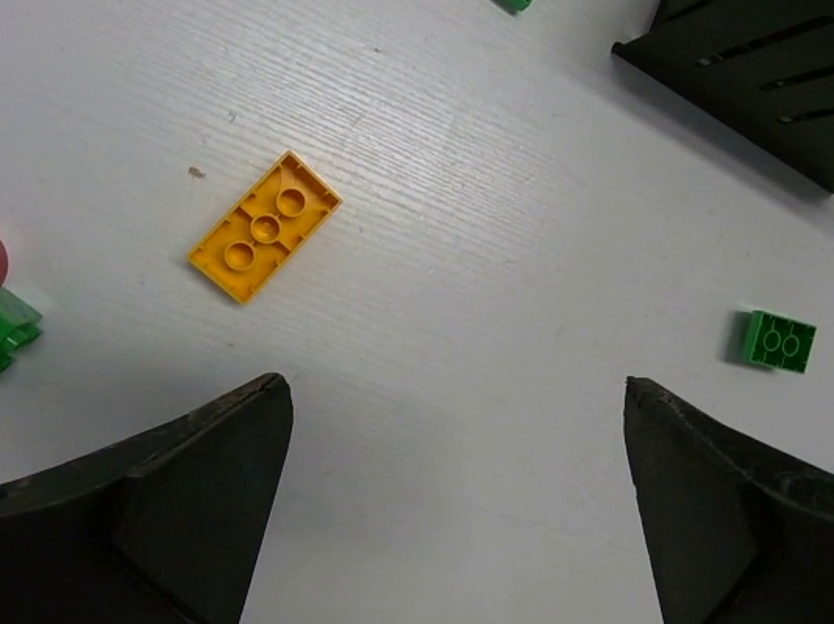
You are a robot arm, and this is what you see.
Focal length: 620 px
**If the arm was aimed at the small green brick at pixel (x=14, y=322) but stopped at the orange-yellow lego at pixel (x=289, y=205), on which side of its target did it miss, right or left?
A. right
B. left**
A

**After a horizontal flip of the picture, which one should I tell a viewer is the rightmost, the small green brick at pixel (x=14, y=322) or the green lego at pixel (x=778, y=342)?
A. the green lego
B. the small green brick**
B

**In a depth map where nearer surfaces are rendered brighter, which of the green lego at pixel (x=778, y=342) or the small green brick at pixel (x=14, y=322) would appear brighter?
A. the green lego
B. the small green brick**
B

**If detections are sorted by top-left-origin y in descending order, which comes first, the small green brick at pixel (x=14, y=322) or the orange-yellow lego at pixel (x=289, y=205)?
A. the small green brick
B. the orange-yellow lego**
A

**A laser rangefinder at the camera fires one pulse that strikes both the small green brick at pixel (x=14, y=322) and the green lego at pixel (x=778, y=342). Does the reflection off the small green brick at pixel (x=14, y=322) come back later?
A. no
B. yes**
A

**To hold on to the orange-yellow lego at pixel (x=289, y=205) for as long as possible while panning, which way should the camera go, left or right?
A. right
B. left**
B

